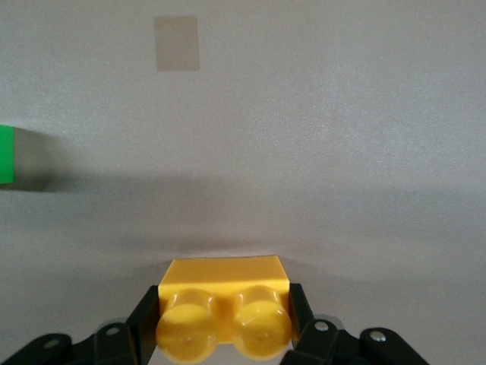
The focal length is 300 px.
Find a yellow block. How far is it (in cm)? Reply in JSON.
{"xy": [226, 299], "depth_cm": 13.7}
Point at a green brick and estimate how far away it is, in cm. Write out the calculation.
Position in the image: (5, 131)
Edge pixels: (7, 126), (7, 182)
Size in pixels = 182 - 126 = 56 px
True size: about 3.0 cm
Depth = focal length * true size / size in pixels = 300 * 3.0 / 56 = 16.1 cm
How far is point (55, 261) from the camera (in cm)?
16.7
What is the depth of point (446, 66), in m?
0.175
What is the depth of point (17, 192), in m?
0.163
